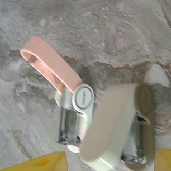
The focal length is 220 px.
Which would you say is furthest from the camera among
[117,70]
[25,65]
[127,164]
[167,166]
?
[25,65]

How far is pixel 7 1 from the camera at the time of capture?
0.371 metres

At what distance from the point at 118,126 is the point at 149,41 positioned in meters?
0.077

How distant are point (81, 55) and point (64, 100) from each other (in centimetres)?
5.2

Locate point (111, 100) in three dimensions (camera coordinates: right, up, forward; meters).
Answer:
(0.019, -0.010, 0.153)

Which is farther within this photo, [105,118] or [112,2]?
[112,2]

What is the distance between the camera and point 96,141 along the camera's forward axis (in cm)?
13.5

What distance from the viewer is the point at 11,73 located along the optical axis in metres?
0.335

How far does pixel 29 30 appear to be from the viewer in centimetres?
30.9

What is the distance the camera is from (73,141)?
0.204m

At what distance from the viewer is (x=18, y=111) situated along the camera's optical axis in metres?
0.312

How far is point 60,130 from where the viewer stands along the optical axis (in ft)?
0.683

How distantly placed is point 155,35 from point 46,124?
0.531 feet

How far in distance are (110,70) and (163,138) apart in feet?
0.248

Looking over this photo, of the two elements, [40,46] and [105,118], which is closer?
[105,118]

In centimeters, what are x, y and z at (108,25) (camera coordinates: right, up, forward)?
(2.2, 5.7, 20.5)

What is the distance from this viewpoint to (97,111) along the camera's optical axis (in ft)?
0.509

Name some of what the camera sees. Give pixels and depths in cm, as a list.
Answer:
- beige mini stapler (108,130): 13.5 cm
